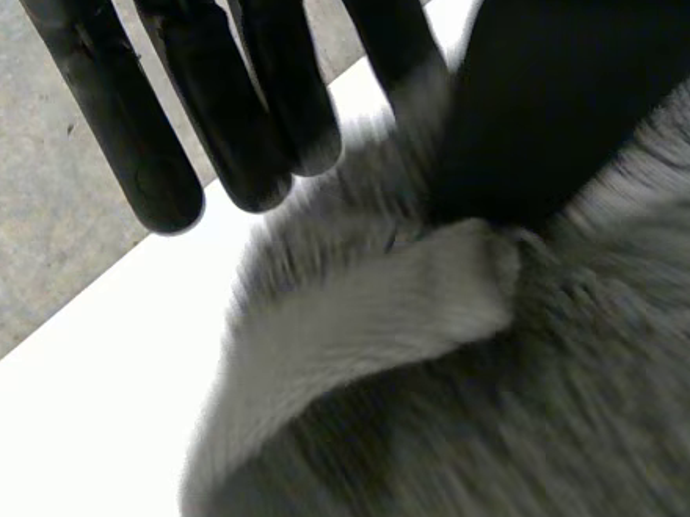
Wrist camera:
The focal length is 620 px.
Between the point at x=209, y=254 and the point at x=82, y=174, the one that comes first in depth is the point at x=209, y=254.
The camera is separated from the point at x=80, y=312 by 438 millimeters.
In this image, the depth of the point at x=337, y=55 is roughly 557 millimeters.
The camera sees the point at x=71, y=119 at a depth of 455 millimeters.
The segment joining the point at x=209, y=254 and the point at x=71, y=119 has a length of 170 millimeters.
From the look of it, the point at x=43, y=274 is 460 millimeters from the camera.
